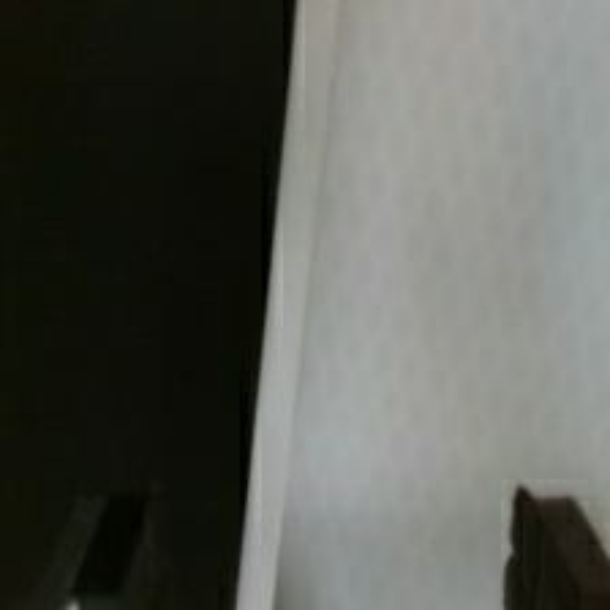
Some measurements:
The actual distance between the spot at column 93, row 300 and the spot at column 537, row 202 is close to 0.107 metres.
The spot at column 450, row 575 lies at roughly 0.110 metres from the camera.
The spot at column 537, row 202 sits 0.097 metres from the camera.
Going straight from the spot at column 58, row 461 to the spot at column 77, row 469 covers 0.005 metres.
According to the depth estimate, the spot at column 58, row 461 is 0.115 metres from the camera.
